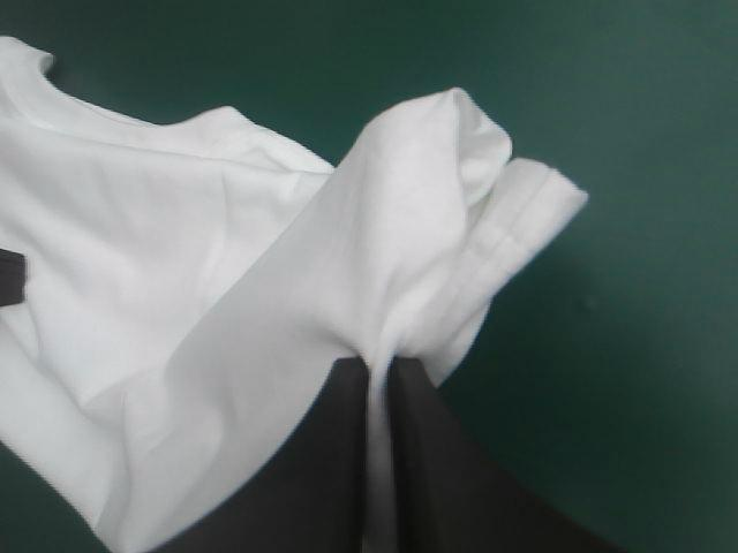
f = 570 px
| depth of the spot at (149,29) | 28 centimetres |
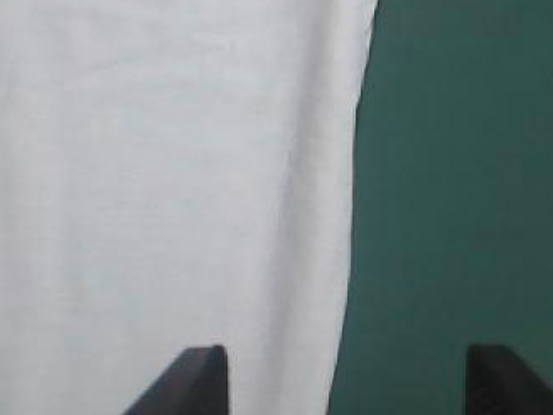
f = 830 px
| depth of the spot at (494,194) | 33 centimetres |
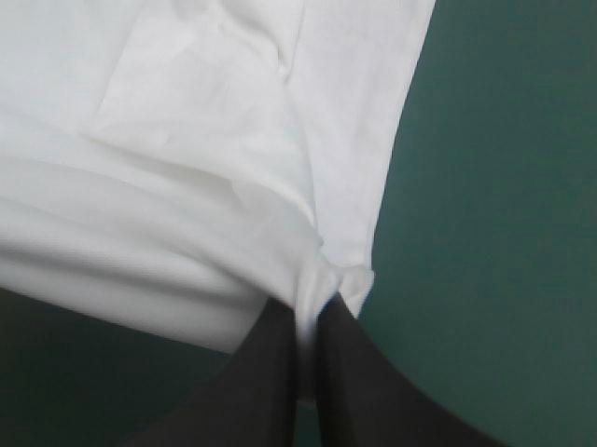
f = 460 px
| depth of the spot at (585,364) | 24 centimetres |
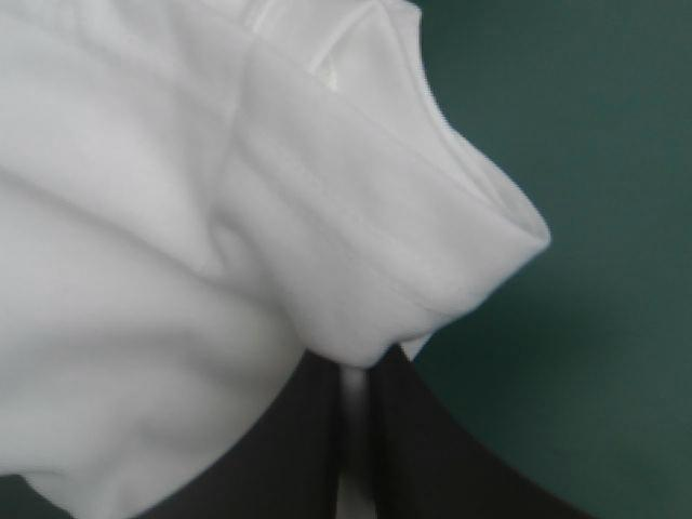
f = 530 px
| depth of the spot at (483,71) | 16 centimetres |
